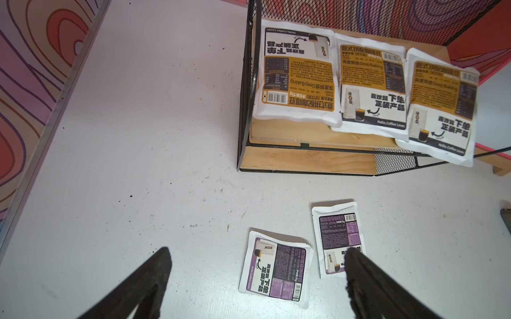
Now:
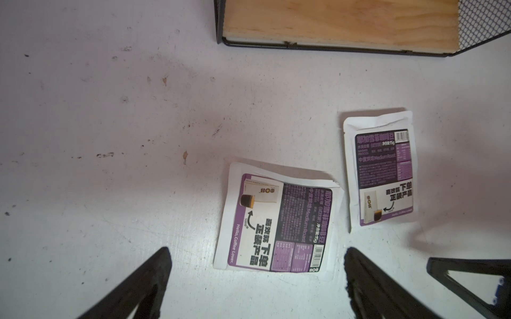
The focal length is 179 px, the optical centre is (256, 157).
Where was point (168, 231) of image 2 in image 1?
[217, 267]
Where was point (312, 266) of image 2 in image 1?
[294, 297]
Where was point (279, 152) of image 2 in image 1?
[276, 226]
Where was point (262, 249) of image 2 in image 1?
[265, 282]
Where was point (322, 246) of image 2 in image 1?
[300, 284]
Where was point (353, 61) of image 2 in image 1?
[317, 174]
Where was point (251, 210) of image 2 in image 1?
[259, 258]
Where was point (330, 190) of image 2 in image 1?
[304, 249]
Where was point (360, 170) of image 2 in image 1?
[323, 238]
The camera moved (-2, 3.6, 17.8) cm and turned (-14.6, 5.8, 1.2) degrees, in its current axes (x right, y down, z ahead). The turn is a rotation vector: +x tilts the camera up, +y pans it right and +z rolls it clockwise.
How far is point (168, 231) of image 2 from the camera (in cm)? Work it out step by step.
In image 1: (217, 267)
Lens distortion: small, but non-square pixels can throw off triangulation
Depth by eye ≈ 15.5 cm
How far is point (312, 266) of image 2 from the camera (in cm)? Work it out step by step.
In image 1: (294, 297)
Lens distortion: small, but non-square pixels can throw off triangulation
Depth by eye ≈ 17.6 cm
